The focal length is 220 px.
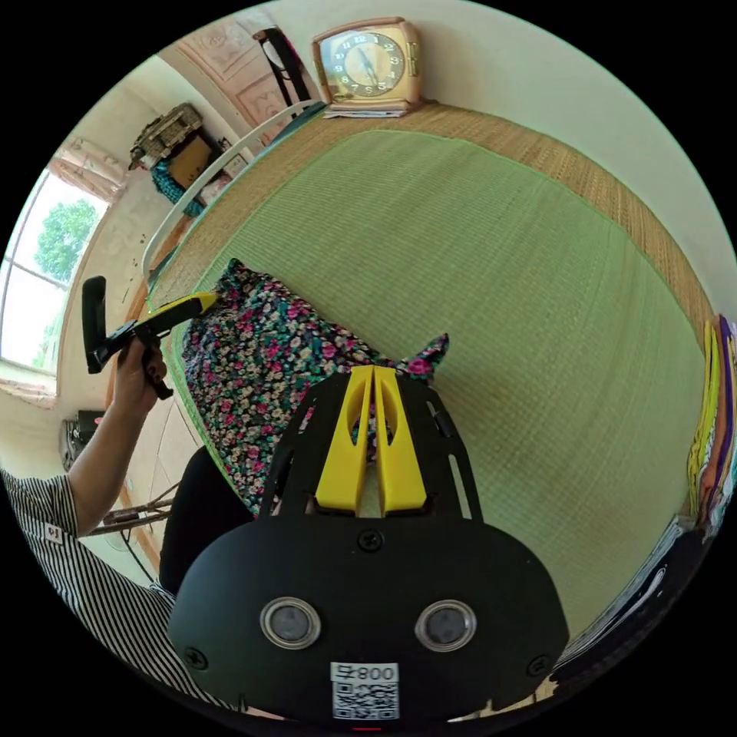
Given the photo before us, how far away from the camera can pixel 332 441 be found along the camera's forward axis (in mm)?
78

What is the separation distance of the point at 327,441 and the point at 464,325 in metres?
0.186

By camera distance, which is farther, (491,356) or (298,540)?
(491,356)

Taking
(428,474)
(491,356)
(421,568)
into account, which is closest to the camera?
(421,568)

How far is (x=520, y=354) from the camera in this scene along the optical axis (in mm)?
190

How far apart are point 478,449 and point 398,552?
0.584ft

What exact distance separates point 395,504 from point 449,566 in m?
0.025

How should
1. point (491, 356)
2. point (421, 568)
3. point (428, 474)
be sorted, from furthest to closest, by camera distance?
point (491, 356)
point (428, 474)
point (421, 568)

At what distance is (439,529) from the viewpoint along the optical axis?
1.82 inches

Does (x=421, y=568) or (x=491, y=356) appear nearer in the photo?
(x=421, y=568)

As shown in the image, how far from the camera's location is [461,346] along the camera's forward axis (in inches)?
8.08

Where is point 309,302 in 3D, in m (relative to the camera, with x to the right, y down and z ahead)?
(-0.079, -0.092, 0.257)

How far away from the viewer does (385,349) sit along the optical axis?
223mm

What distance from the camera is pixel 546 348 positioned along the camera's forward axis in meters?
0.183

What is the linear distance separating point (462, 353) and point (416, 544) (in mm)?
190

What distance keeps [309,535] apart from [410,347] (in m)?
0.193

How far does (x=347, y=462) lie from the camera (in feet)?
0.232

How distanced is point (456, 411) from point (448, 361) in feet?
0.161

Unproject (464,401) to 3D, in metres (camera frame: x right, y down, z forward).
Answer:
(0.089, 0.025, 0.199)

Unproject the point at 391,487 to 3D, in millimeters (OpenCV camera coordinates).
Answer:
(6, 35, 64)

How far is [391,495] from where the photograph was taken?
61 millimetres

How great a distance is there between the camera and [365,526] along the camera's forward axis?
0.047 metres

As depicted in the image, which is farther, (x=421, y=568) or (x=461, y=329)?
(x=461, y=329)
